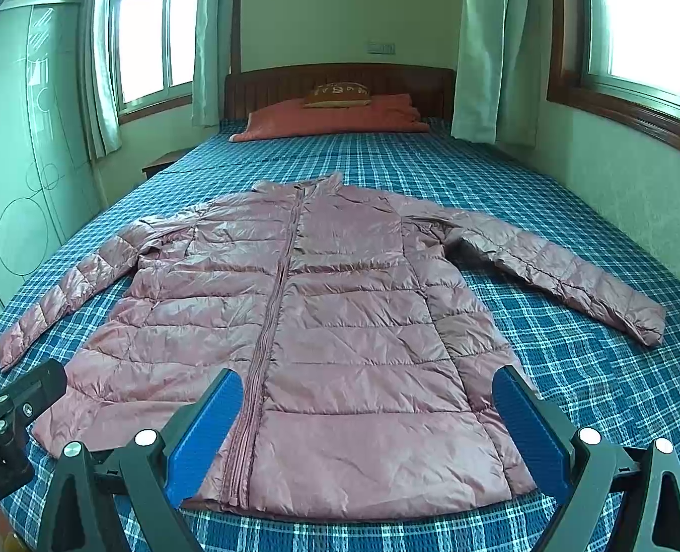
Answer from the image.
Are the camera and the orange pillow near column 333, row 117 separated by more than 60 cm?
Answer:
Yes.
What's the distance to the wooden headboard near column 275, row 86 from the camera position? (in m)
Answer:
About 1.718 m.
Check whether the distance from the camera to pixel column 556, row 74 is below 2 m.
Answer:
Yes.
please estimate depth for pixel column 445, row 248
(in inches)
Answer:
About 18.0 in.
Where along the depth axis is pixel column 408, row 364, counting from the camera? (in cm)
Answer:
About 29.3 cm.
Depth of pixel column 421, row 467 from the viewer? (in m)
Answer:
About 0.195 m.
